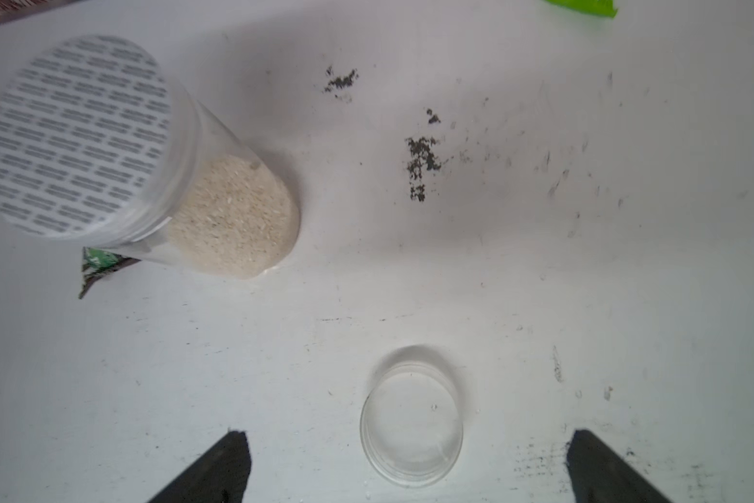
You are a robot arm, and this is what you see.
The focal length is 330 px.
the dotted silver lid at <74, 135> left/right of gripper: Left.
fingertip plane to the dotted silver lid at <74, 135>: 2.8 inches.
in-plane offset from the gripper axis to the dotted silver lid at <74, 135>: Left 5.3 inches and up 2.8 inches.
